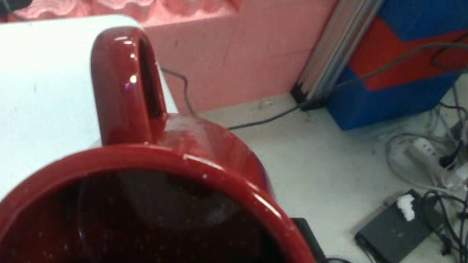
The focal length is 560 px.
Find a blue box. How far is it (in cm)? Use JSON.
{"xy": [354, 107], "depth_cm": 139.1}
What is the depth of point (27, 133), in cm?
57.1
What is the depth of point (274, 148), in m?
1.383
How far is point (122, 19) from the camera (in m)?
0.697
